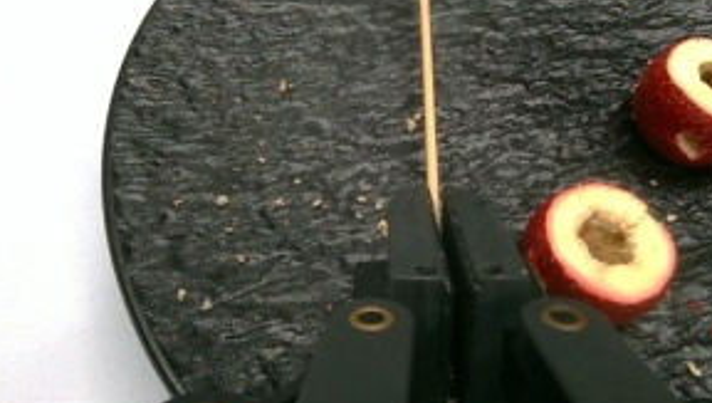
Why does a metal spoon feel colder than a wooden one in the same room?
Metal conducts heat away from your hand faster than wood does.
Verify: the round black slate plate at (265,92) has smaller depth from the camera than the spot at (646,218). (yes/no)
no
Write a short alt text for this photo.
A dark gripper holds a thin wooden stick over a black plate with cored red fruit and scattered crumbs.
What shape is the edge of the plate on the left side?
A smooth curve
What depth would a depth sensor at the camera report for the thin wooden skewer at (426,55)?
roughly 5.6 inches
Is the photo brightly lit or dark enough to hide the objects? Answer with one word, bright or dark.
Bright
